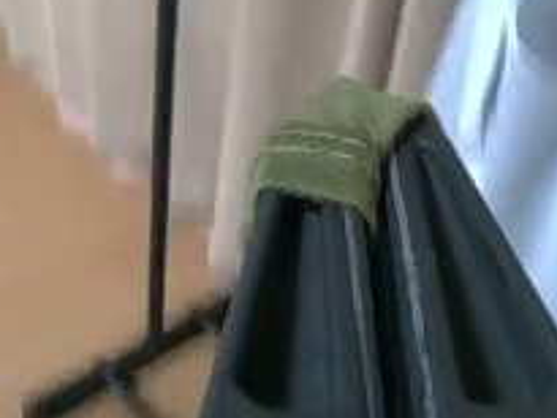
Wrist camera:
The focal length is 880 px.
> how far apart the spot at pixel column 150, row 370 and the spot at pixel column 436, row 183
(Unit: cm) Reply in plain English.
The Euclidean distance from the spot at pixel column 150, row 370 to the spot at pixel column 436, row 183 measures 116.9 cm.
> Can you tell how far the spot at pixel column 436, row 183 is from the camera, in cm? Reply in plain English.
Looking through the camera, the spot at pixel column 436, row 183 is about 11.0 cm away.
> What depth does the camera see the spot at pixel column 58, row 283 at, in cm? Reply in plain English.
From the viewpoint of this photo, the spot at pixel column 58, row 283 is 135.3 cm away.
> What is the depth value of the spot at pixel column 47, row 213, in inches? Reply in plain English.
In this image, the depth of the spot at pixel column 47, row 213 is roughly 57.5 in.
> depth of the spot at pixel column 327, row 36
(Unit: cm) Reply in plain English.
Seen from the camera, the spot at pixel column 327, row 36 lies at a depth of 92.4 cm.
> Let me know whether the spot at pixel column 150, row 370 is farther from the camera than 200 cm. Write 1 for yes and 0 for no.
0
